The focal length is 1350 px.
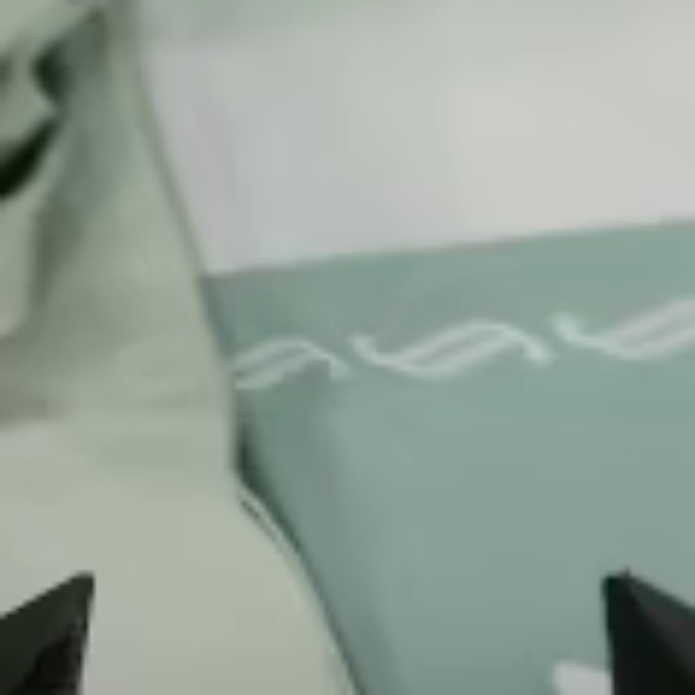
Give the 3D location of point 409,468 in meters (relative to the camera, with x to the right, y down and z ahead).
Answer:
(0.012, 0.023, 0.260)

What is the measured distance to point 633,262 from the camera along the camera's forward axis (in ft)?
0.74

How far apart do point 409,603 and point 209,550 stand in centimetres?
4.4

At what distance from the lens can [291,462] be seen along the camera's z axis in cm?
26.8

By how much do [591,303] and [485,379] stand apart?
25mm

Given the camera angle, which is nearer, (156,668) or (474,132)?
(474,132)

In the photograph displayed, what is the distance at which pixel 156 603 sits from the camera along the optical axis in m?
0.30

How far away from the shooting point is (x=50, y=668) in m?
0.17

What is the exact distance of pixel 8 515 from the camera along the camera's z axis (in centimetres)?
29.8

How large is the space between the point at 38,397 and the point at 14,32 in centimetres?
7.9

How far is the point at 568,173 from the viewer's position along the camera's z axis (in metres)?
0.22

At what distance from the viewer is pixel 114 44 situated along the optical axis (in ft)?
0.77

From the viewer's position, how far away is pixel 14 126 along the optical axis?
0.803ft

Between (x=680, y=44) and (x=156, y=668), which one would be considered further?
(x=156, y=668)

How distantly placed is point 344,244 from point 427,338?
2.3 centimetres

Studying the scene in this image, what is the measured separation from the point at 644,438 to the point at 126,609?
0.414 ft

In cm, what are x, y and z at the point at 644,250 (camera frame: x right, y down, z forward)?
(4.9, -1.6, 22.4)

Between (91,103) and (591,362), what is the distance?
10.0cm

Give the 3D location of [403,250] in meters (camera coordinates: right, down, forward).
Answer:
(0.010, -0.017, 0.237)

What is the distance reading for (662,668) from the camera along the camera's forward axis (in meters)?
0.17
